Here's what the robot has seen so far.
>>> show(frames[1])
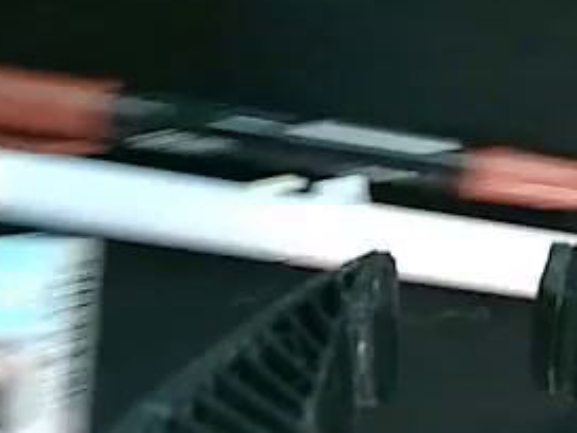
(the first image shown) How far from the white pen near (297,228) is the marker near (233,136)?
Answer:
roughly 0.9 inches
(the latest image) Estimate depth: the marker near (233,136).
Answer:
I'd estimate 7.9 inches.
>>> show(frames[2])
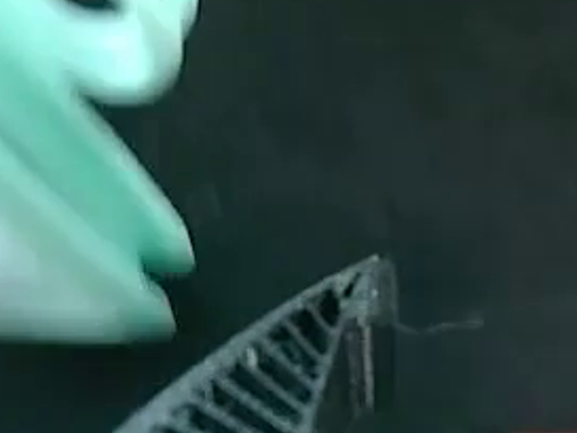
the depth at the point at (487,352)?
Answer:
Estimated at 7.9 inches.
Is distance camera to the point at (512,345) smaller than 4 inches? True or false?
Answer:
false
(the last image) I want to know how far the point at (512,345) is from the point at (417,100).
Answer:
Estimated: 2.6 inches.
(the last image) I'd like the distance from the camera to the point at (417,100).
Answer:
Its depth is about 9.0 inches.
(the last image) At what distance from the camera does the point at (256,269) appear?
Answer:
Approximately 8.7 inches.
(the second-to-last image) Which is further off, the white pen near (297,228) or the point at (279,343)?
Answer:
The white pen near (297,228) is more distant.
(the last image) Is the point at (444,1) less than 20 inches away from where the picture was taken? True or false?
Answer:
true
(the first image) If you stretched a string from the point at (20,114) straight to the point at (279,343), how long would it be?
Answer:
Best guess: 4.2 inches.
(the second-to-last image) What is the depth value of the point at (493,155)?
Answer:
The depth is 7.6 inches.
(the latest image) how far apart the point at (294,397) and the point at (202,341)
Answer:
Best guess: 4.3 inches.
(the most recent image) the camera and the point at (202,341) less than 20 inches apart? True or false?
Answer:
true
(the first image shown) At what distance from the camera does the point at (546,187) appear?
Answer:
7.5 inches from the camera.
